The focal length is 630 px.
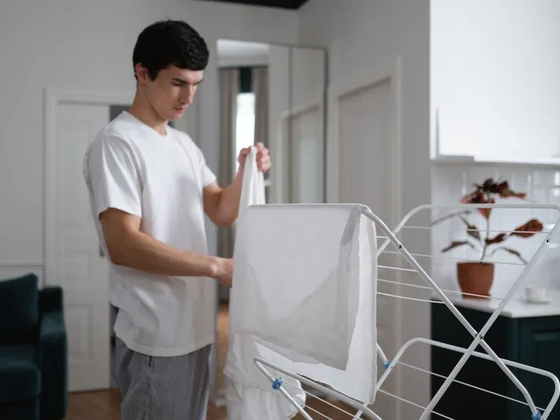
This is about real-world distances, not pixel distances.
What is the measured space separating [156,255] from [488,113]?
2.28 metres

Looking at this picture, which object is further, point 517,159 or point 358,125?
point 358,125

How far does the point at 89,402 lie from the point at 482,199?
115 inches

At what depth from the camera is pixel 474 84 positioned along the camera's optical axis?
3258mm

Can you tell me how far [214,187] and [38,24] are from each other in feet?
9.79

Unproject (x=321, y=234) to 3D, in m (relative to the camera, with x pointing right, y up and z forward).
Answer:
(0.09, -0.05, 1.36)

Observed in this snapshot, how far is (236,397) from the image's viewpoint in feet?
5.72

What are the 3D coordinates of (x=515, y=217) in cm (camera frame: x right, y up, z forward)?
(125, -4, 334)

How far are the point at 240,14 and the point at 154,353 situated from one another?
3504 millimetres

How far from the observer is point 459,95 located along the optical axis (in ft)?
10.6

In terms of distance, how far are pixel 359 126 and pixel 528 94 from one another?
1060 mm

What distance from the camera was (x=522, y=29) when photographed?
133 inches

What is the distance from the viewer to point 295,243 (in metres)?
1.43

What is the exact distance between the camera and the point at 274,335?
146 centimetres

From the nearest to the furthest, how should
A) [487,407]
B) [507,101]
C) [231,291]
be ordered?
1. [231,291]
2. [487,407]
3. [507,101]

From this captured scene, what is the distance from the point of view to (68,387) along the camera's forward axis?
452cm

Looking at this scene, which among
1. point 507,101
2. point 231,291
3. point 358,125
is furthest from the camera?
point 358,125

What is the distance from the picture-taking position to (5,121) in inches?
172

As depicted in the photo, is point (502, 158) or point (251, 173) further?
point (502, 158)

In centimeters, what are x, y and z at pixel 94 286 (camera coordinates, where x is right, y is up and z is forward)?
(-134, -55, 456)

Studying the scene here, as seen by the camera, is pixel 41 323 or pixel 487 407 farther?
pixel 41 323

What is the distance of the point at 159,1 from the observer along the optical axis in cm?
454

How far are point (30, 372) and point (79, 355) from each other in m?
1.13
